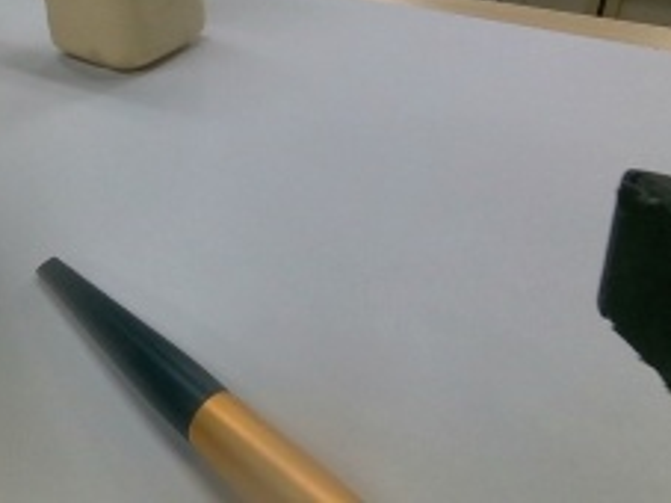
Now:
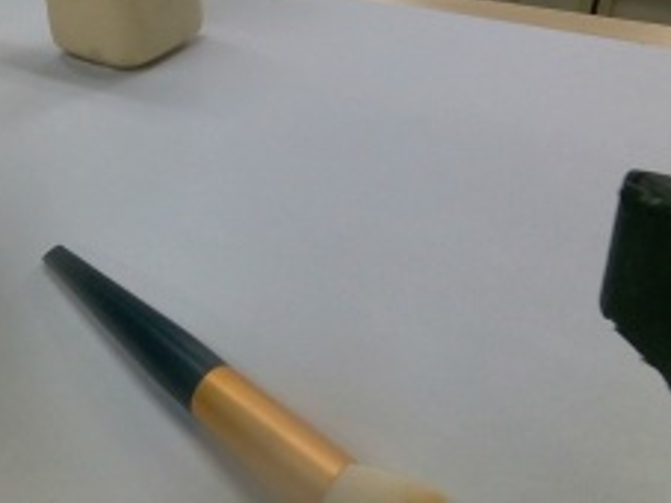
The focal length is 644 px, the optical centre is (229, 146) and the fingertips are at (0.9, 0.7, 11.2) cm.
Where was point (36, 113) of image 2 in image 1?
[34, 116]
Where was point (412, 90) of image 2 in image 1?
[418, 95]
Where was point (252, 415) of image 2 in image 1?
[252, 447]
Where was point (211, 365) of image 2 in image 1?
[210, 391]
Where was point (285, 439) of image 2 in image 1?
[286, 473]
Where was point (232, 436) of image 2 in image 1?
[230, 467]
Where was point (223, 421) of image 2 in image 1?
[221, 452]
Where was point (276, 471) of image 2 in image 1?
out of view
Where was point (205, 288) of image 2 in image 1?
[203, 303]
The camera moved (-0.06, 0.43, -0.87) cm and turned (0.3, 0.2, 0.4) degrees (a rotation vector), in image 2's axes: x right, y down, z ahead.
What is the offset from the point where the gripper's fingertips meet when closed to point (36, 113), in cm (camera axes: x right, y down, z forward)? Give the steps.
In image 1: (34, 116)
Lens distortion: small
Corrected for the turn = (34, 116) rotated by (-0.3, -0.2, -0.4) degrees = (31, 121)
Disparity in y = 121 - 113 = 8 px, too small to triangulate
Depth ≈ 35.3 cm
Right of the camera = (x - centre x) × depth / focal length = (36 - 229) × 35.3 / 644 = -10.6 cm
Down from the camera = (y - centre y) × depth / focal length = (113 - 146) × 35.3 / 644 = -1.8 cm
From the fingertips = (right, down, depth) - fingertips = (-10.6, -1.8, 35.3) - (0.9, 0.7, 11.2) = (-11.5, -2.5, 24.1) cm
Would closing now pinch that exact spot? no
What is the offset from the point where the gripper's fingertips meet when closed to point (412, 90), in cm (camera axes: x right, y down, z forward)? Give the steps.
In image 1: (418, 95)
Lens distortion: small
Corrected for the turn = (418, 95) rotated by (-0.3, -0.2, -0.4) degrees = (415, 97)
Disparity in y = 97 - 90 = 7 px, too small to triangulate
Depth ≈ 35.1 cm
Right of the camera = (x - centre x) × depth / focal length = (412 - 229) × 35.1 / 644 = 10.0 cm
Down from the camera = (y - centre y) × depth / focal length = (90 - 146) × 35.1 / 644 = -3.1 cm
From the fingertips = (right, down, depth) - fingertips = (10.0, -3.1, 35.1) - (0.9, 0.7, 11.2) = (9.1, -3.8, 23.9) cm
Would closing now pinch that exact spot? no
